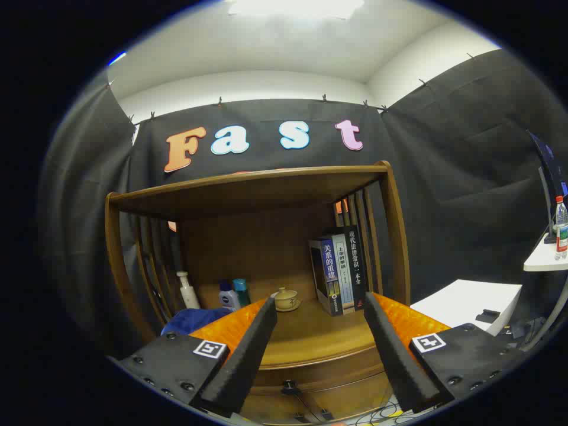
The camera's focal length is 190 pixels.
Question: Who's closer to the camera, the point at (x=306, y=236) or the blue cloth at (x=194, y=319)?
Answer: the blue cloth at (x=194, y=319)

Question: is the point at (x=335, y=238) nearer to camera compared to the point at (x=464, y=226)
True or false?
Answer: true

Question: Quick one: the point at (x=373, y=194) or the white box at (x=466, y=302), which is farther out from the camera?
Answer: the point at (x=373, y=194)

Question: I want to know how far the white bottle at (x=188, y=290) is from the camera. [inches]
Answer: 20 inches

